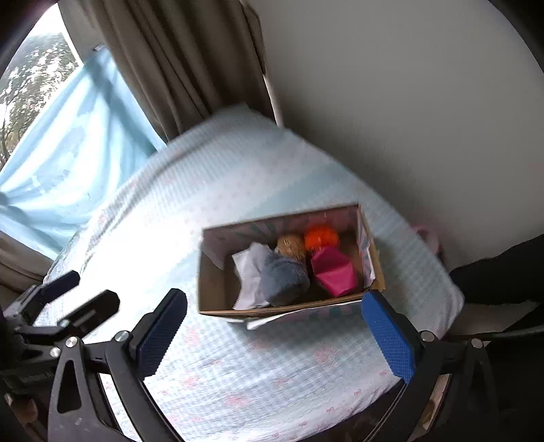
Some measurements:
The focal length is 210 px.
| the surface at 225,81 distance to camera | 75 centimetres. |
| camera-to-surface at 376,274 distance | 30 centimetres. |
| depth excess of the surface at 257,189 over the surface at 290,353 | 21 centimetres. |
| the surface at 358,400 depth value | 27 centimetres. |
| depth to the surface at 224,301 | 41 centimetres. |
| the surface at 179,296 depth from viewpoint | 10 centimetres. |
